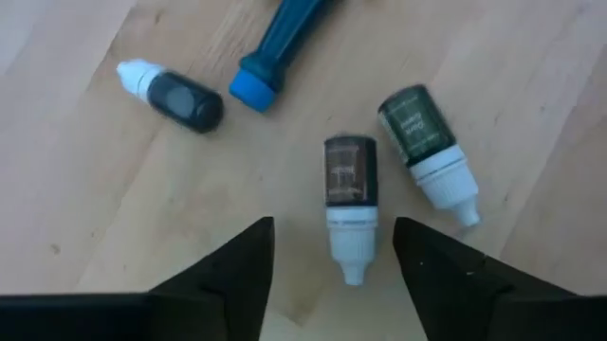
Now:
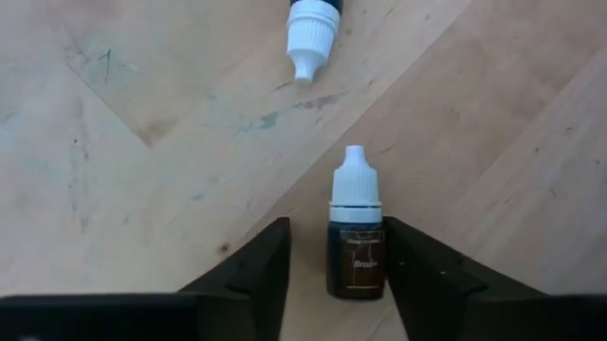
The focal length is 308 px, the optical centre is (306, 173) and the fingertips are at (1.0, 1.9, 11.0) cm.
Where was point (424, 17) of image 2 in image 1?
[540, 109]
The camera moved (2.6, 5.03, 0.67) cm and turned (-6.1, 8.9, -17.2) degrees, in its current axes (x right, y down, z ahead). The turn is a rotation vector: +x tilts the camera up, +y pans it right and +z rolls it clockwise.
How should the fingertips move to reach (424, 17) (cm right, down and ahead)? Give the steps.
Match in image 1: (540, 109)
Lens distortion: small
With the camera's turn undone = (540, 109) rotated by (6.1, -8.9, 17.2) degrees = (487, 143)
Disparity in y = 143 − 17 = 126 px
Pixels from centre = 143 − 173 = -30 px
Depth = (focal length × move down − pixels from centre × move ahead) ÷ disparity = (308 × 5.03 − (-30) × 0.67) ÷ 126 = (1549.24 − (-20.1)) ÷ 126 = 1569.34 ÷ 126 = 12.5 cm
Right of the camera = (x − centre x) × depth ÷ focal length = (424 − 306) × 12.5 ÷ 308 = 4.8 cm
Down from the camera = (y − centre y) × depth ÷ focal length = (17 − 173) × 12.5 ÷ 308 = -6.3 cm
From the fingertips = (right, down, depth) − fingertips = (4.8, -6.3, 12.5) − (1.0, 1.9, 11.0) = (3.8, -8.2, 1.5) cm
Would the fingertips close on that exact spot? no
